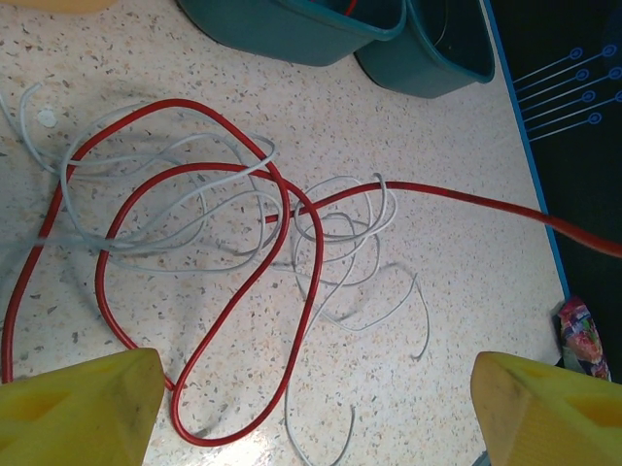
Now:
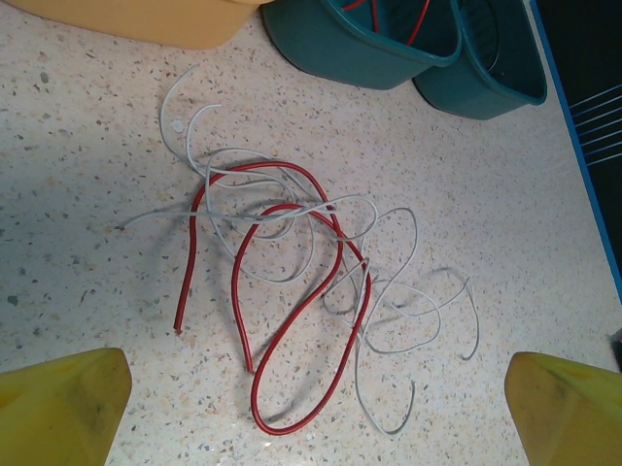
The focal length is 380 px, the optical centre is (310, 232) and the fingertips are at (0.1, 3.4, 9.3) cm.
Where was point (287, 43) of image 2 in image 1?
[198, 8]
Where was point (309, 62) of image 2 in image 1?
[228, 33]
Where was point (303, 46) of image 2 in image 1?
[220, 13]
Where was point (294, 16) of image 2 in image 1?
out of view
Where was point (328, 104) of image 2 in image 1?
[255, 84]
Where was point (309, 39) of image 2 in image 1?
[224, 4]
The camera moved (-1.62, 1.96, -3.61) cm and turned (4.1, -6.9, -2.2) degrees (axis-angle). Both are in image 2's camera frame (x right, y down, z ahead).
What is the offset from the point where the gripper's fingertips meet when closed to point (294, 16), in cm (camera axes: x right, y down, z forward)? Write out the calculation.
In image 1: out of view, so can't triangulate
Depth by eye ≈ 23.7 cm
Right of the camera = (x - centre x) × depth / focal length = (294 - 310) × 23.7 / 380 = -1.0 cm
Down from the camera = (y - centre y) × depth / focal length = (16 - 232) × 23.7 / 380 = -13.5 cm
Offset = (right, down, depth) - fingertips = (-1.0, -13.5, 23.7) - (0.1, 3.4, 9.3) = (-1.1, -16.9, 14.4) cm
Between the fingers? no
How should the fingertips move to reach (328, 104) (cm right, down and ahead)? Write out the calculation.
In image 1: (255, 84)
Lens distortion: small
Without the rotation = (255, 84) rotated by (-4.1, 6.9, 2.2) degrees = (307, 115)
Shift in x = 307 - 328 = -21 px
Pixels from centre = 307 - 310 = -3 px
Depth = (focal length × move right - pixels from centre × move ahead) / shift = (380 × (-1.62) - (-3) × (-3.61)) / (-21) = (-615.6 - 10.83) / (-21) = -626.43 / (-21) = 29.8 cm
Right of the camera = (x - centre x) × depth / focal length = (328 - 310) × 29.8 / 380 = 1.4 cm
Down from the camera = (y - centre y) × depth / focal length = (104 - 232) × 29.8 / 380 = -10.0 cm
Offset = (right, down, depth) - fingertips = (1.4, -10.0, 29.8) - (0.1, 3.4, 9.3) = (1.3, -13.4, 20.5) cm
Between the fingers? no
